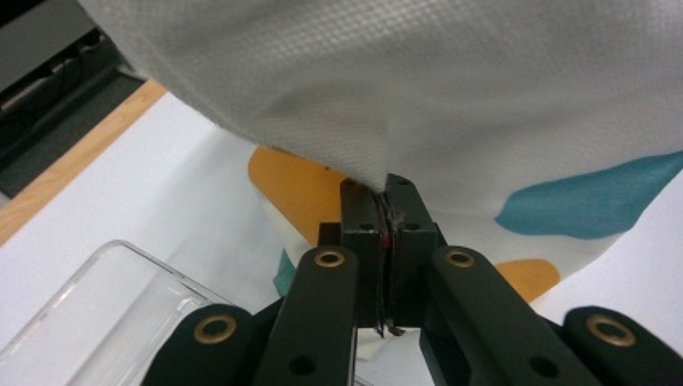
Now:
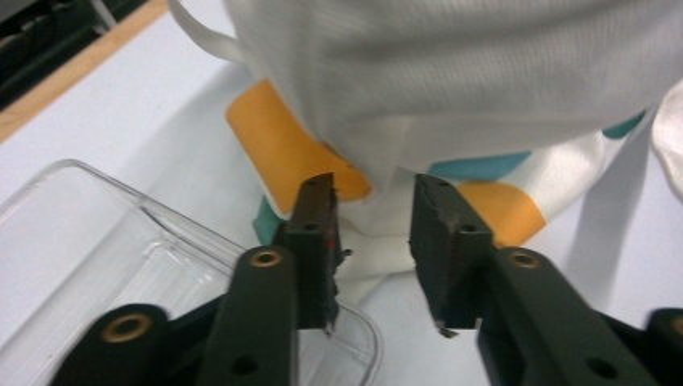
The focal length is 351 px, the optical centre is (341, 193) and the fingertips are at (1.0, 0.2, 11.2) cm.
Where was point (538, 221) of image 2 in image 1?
[553, 278]
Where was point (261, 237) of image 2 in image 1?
[281, 291]
